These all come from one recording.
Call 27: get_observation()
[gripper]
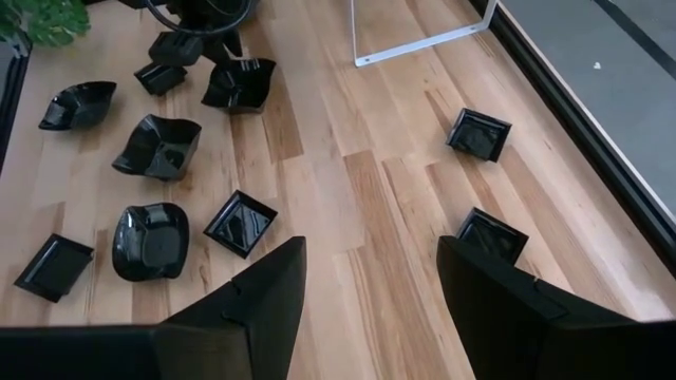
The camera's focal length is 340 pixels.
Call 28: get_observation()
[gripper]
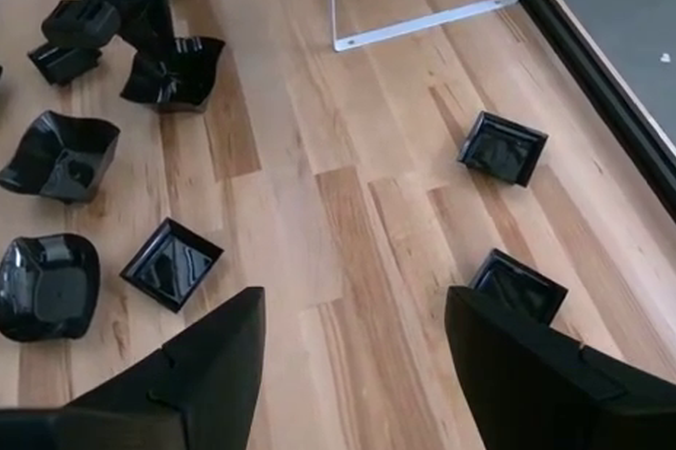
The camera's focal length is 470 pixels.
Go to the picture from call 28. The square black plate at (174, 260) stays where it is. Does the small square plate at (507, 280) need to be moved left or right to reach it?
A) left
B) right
A
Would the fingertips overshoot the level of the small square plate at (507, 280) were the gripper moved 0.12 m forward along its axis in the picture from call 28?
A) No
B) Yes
A
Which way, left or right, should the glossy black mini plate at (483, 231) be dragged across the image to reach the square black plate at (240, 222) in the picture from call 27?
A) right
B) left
B
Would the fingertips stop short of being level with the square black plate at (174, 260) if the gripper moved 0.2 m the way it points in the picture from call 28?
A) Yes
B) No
A
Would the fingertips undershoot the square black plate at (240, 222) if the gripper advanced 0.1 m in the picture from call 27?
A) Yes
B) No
A
